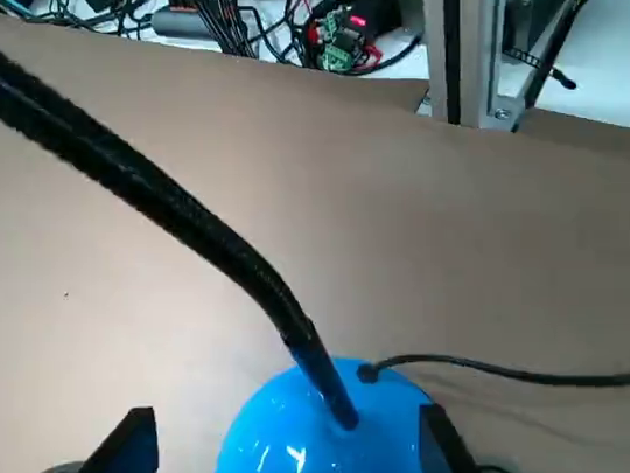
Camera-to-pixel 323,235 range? 13.4 in
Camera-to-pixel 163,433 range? 11.4 in
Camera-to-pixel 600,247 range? 11.0 in
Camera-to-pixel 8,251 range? 16.8 in
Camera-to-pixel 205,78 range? 19.4 in
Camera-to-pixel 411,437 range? 9.2 in
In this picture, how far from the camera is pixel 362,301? 11.9 in
